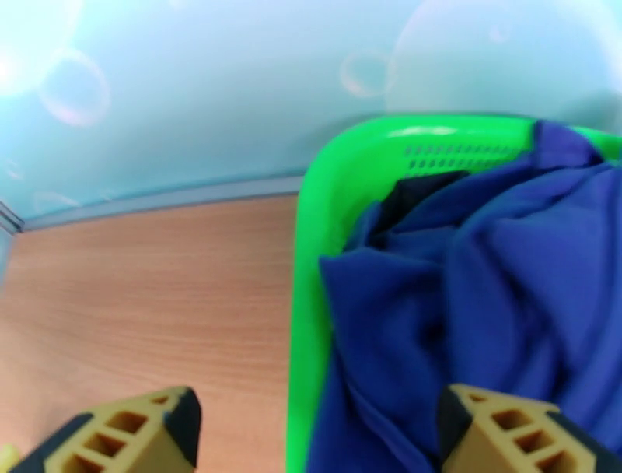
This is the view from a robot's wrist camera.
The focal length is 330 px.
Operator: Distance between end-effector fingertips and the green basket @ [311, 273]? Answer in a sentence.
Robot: The separation between the fingertips and the green basket @ [311, 273] measures 7.9 centimeters.
